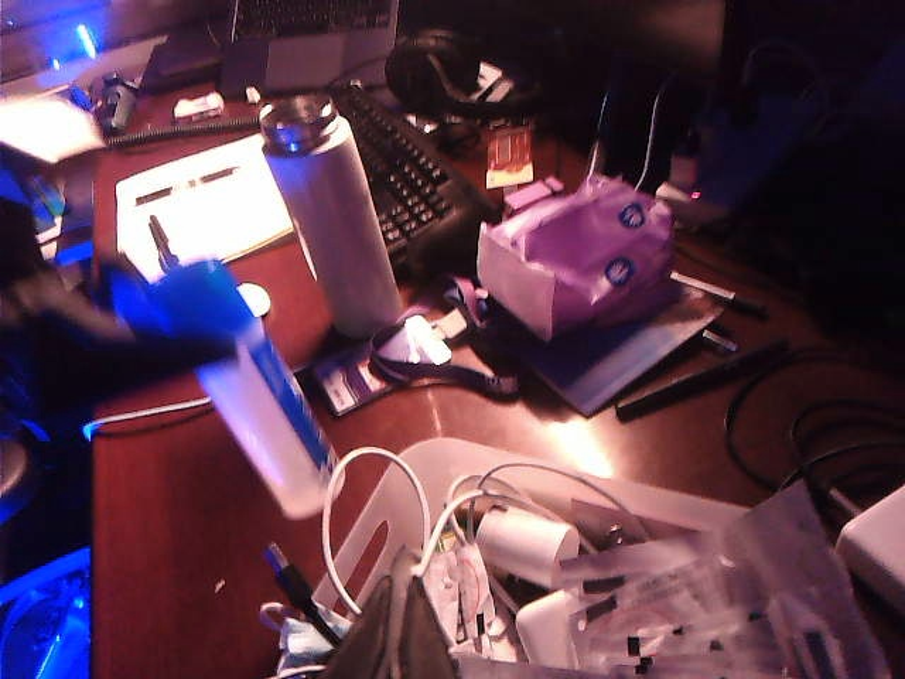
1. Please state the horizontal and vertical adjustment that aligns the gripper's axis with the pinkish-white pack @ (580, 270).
right by 3.6 inches; down by 5.1 inches
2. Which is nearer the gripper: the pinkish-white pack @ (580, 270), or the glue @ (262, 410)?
the glue
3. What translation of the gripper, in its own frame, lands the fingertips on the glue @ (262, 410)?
left by 3.7 inches; down by 4.6 inches; forward by 7.5 inches
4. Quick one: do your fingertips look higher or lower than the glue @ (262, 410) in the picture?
lower
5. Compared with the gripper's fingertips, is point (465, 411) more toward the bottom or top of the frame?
top
